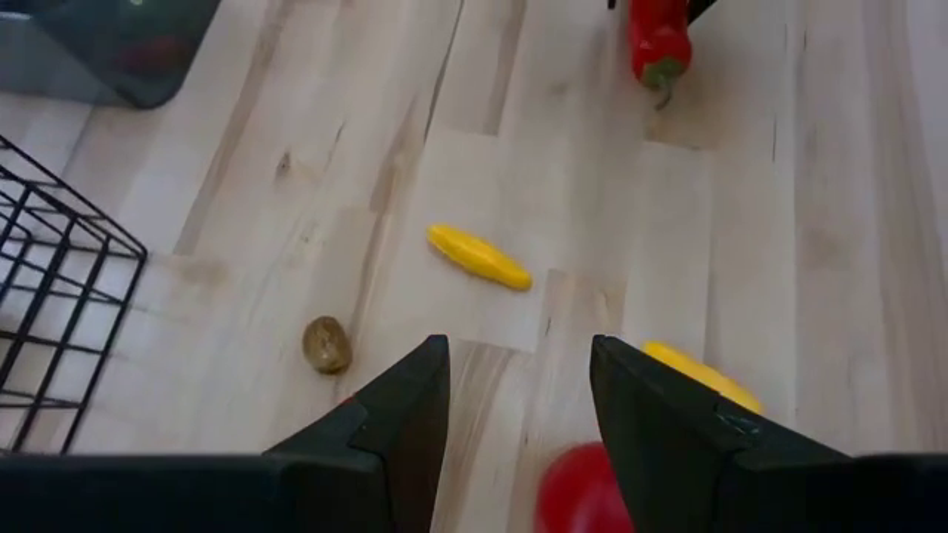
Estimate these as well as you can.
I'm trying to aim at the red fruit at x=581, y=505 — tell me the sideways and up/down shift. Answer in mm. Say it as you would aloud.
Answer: right by thirty millimetres / down by ninety-four millimetres
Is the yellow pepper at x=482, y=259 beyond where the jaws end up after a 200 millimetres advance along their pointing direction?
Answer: no
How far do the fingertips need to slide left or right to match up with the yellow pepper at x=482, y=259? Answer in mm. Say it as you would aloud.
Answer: left by nine millimetres
